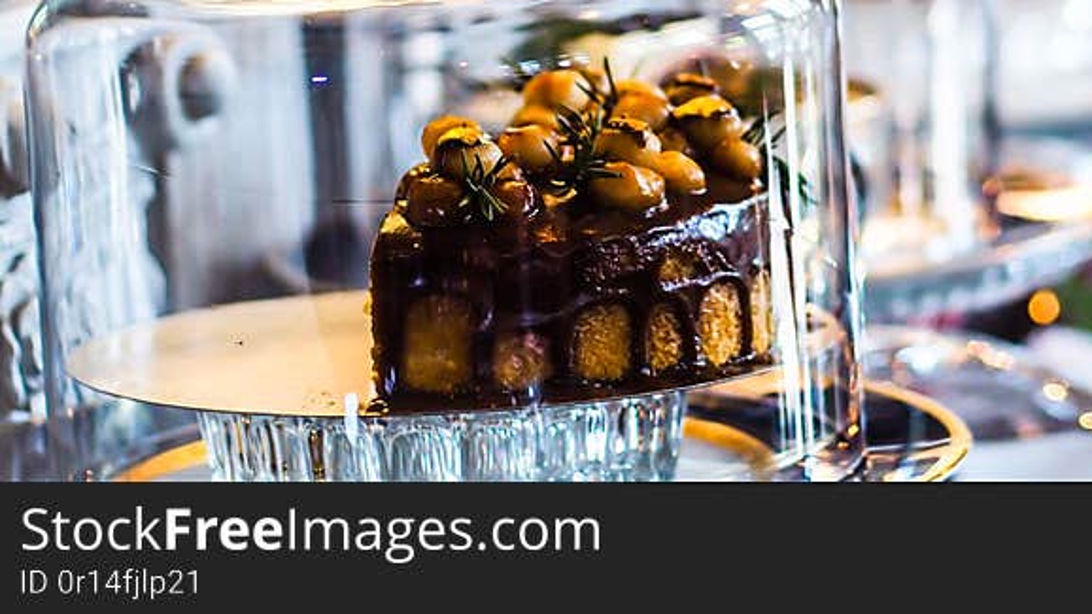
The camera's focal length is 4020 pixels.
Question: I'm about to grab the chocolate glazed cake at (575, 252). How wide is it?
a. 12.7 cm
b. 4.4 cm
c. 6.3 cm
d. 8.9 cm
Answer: a

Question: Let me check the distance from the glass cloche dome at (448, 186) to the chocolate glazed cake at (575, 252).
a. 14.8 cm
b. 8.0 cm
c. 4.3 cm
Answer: c

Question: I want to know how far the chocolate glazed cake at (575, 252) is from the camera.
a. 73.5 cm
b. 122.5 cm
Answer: b

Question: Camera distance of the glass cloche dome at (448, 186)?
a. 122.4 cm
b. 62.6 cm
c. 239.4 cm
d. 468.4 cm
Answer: a

